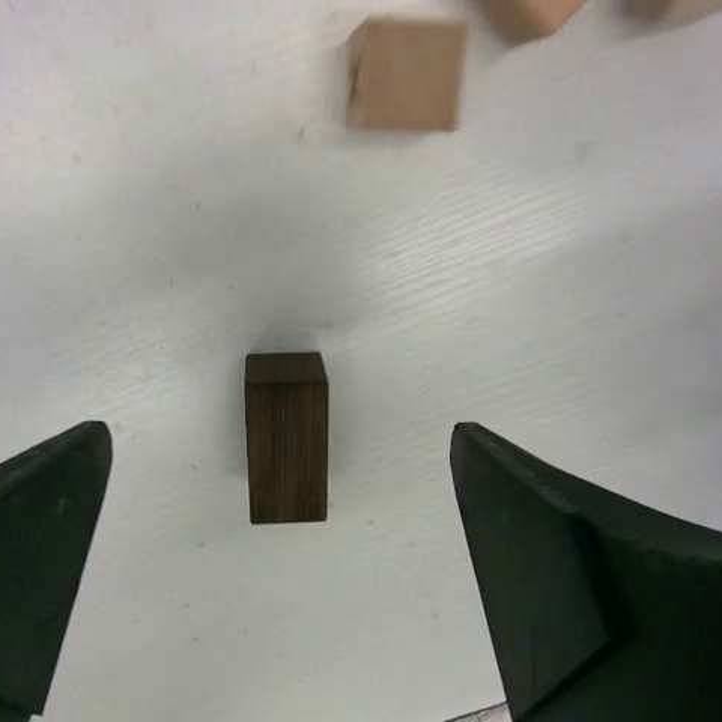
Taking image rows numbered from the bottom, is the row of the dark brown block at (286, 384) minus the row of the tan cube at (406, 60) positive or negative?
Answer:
negative
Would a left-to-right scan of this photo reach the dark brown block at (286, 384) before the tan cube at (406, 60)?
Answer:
yes
